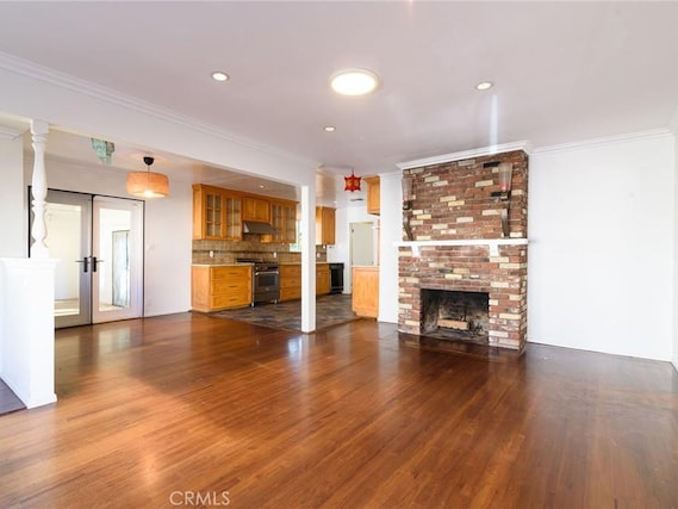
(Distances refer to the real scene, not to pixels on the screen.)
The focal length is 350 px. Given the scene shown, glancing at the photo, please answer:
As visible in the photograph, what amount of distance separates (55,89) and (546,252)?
211 inches

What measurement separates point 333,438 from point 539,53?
2842 millimetres

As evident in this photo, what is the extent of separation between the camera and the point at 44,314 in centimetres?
255

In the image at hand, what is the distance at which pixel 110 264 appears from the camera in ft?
18.5

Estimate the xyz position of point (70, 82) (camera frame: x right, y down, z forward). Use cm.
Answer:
(-207, -132, 259)

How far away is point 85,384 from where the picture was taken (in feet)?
9.77

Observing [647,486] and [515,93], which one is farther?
[515,93]

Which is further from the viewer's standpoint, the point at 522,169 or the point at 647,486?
the point at 522,169

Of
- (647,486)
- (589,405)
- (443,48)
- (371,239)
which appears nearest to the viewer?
(647,486)

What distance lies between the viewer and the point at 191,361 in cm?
367

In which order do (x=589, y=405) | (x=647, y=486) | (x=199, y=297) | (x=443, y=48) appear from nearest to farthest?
(x=647, y=486) < (x=443, y=48) < (x=589, y=405) < (x=199, y=297)

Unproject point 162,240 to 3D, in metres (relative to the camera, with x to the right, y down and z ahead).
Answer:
(-3.31, -0.27, 6.36)

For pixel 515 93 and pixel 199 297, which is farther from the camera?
pixel 199 297

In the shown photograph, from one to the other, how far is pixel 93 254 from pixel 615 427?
6.58 m

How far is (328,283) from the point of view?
373 inches

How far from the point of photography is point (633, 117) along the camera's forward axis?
350 cm

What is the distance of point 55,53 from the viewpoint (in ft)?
7.43

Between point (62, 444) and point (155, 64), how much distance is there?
2.56 meters

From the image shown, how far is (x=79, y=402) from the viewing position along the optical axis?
2.63 meters

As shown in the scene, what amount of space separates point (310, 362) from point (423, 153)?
9.89ft

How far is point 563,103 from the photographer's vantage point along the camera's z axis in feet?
10.3

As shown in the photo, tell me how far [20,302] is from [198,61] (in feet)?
7.60

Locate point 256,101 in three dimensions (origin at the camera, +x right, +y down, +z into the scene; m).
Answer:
(-0.73, -1.35, 3.04)
